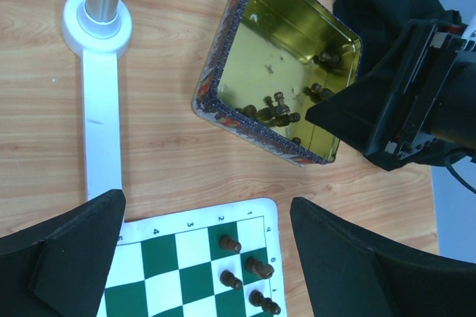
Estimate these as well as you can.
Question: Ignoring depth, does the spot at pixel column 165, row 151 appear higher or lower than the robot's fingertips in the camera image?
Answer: Higher.

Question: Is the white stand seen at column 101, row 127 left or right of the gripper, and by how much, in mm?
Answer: 93 to the left

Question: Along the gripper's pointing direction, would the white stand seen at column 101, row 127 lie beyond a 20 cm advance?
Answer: Nope.

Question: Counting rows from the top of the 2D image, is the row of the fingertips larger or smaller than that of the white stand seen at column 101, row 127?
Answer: Larger.

